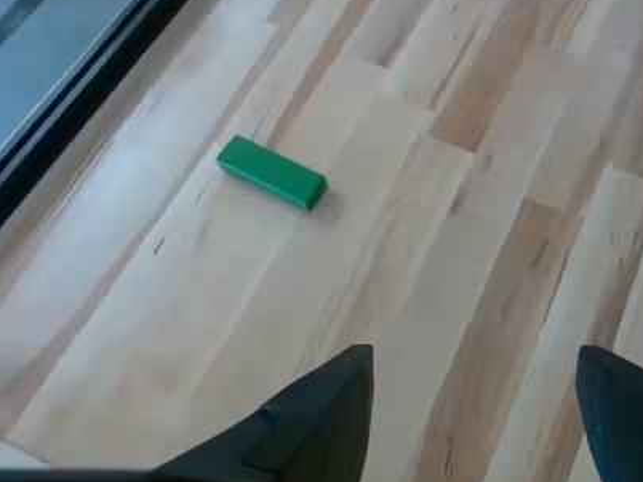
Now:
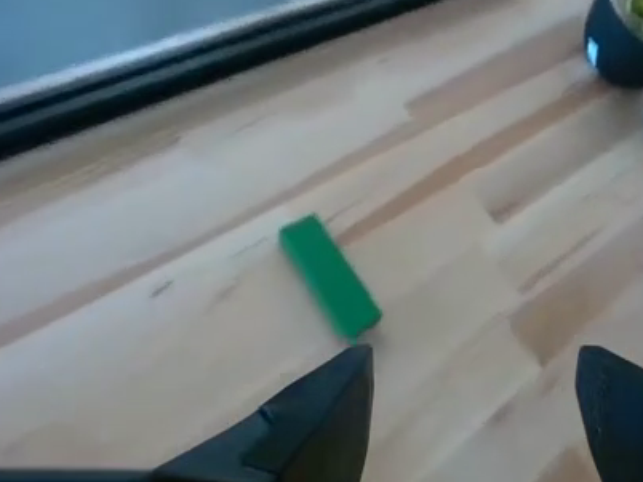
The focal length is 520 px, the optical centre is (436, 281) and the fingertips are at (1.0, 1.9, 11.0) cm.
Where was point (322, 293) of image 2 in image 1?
[272, 186]
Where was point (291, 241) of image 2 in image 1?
[233, 164]
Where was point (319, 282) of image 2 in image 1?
[269, 182]
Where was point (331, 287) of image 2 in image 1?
[277, 178]
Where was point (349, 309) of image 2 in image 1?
[297, 186]
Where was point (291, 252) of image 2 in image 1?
[237, 172]
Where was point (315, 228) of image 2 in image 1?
[243, 143]
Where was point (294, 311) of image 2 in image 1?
[261, 212]
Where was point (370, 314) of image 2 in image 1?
[314, 180]
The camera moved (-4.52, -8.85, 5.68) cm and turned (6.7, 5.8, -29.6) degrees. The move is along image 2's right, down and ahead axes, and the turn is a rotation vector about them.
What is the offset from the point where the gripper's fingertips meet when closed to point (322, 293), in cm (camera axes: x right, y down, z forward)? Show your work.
Match in image 1: (272, 186)
Lens distortion: small
With the camera's turn undone = (272, 186) rotated by (-6.7, -5.8, 29.6) degrees = (274, 161)
Disparity in y = 161 - 293 = -132 px
Pixels from centre = 161 - 281 = -120 px
Depth = (focal length · move down - pixels from centre · move ahead) / disparity = (520 · (-8.85) - (-120) · 5.68) / (-132) = (-4602 - (-681.6)) / (-132) = -3920.4 / (-132) = 29.7 cm
Right of the camera = (x - centre x) · depth / focal length = (322 - 436) · 29.7 / 520 = -6.5 cm
Down from the camera = (y - centre y) · depth / focal length = (293 - 281) · 29.7 / 520 = 0.7 cm
From the fingertips = (right, down, depth) - fingertips = (-6.5, 0.7, 29.7) - (1.0, 1.9, 11.0) = (-7.5, -1.2, 18.7) cm
Between the fingers? no
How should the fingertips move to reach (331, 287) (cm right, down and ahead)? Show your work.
Match in image 1: (277, 178)
Lens distortion: small
With the camera's turn undone = (277, 178) rotated by (-6.7, -5.8, 29.6) degrees = (282, 157)
Disparity in y = 157 - 287 = -130 px
Pixels from centre = 157 - 281 = -124 px
Depth = (focal length · move down - pixels from centre · move ahead) / disparity = (520 · (-8.85) - (-124) · 5.68) / (-130) = (-4602 - (-704.32)) / (-130) = -3897.68 / (-130) = 30.0 cm
Right of the camera = (x - centre x) · depth / focal length = (331 - 436) · 30.0 / 520 = -6.1 cm
Down from the camera = (y - centre y) · depth / focal length = (287 - 281) · 30.0 / 520 = 0.3 cm
From the fingertips = (right, down, depth) - fingertips = (-6.1, 0.3, 30.0) - (1.0, 1.9, 11.0) = (-7.1, -1.6, 19.0) cm
Between the fingers? no
